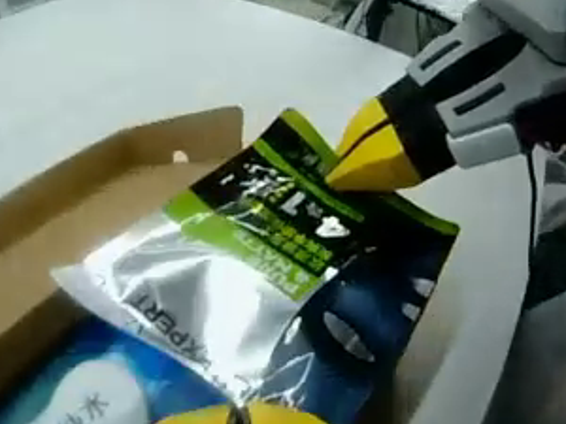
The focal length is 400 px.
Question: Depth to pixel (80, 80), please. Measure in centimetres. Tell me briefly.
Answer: 51.1cm.

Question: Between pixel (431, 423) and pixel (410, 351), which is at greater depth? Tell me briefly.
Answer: Looks like pixel (410, 351).

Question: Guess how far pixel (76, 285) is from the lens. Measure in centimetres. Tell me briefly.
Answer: Somewhere near 13.6cm.

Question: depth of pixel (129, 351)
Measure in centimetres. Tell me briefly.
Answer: The depth is 20.5cm.

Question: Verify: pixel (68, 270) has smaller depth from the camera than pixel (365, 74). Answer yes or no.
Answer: yes

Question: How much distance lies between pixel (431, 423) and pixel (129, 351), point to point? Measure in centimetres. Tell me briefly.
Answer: Around 21.2cm, point to point.

